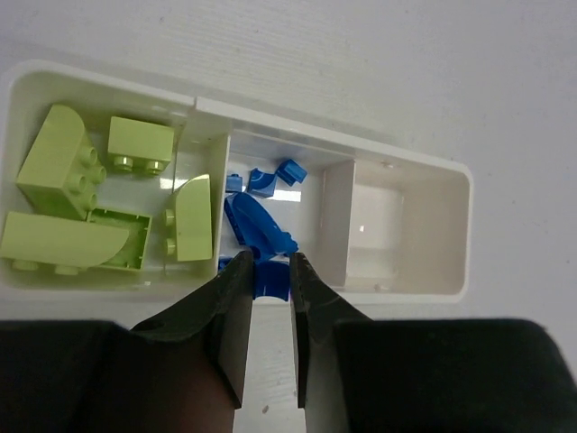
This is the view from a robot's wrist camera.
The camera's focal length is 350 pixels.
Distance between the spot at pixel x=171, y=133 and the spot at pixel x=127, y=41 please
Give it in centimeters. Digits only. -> 7.5
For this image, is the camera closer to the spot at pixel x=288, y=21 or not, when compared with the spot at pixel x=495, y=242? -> Yes.
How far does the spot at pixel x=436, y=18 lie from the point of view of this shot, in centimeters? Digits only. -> 32.8
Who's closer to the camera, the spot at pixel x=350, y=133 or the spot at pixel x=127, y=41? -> spot at pixel x=127, y=41
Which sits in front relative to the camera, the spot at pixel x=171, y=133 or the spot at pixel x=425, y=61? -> spot at pixel x=171, y=133
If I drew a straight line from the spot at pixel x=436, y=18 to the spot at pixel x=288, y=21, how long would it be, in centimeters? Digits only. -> 16.0
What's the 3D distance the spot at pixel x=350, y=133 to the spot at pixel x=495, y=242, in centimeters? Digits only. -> 20.1
